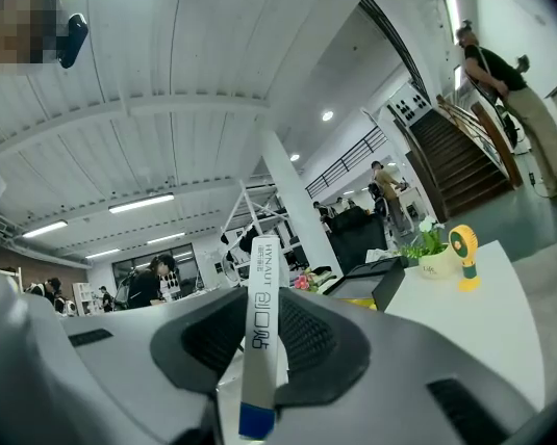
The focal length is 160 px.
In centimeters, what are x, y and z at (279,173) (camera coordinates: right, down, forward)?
(1.8, -63.7, 196.6)

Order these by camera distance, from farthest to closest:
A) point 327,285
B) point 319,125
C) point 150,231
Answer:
point 319,125
point 150,231
point 327,285

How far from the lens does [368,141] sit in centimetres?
587.2

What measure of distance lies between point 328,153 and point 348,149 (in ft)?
3.536

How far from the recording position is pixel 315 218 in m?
1.867

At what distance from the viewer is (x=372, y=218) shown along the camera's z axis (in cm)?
126.1

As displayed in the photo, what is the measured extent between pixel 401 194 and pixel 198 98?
354.0 cm

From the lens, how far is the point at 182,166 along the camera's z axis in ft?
7.622

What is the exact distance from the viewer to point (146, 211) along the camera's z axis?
3.008 meters

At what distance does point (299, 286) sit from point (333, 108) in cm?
733.5

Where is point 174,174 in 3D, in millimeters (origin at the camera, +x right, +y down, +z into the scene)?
(-1857, -859, 2390)

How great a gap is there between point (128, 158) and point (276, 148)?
2173 mm

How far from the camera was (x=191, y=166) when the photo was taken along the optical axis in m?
2.424

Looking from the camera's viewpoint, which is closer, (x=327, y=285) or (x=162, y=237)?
(x=327, y=285)

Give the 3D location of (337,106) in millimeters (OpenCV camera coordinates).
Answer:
(2570, -4791, 5462)

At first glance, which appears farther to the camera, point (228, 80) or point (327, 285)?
point (228, 80)

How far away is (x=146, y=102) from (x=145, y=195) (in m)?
2.068

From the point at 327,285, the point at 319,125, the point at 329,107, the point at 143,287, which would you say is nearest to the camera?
the point at 327,285

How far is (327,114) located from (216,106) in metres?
6.090

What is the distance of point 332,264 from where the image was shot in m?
1.755

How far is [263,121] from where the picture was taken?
6.444ft

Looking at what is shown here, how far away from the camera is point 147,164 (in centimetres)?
188.1
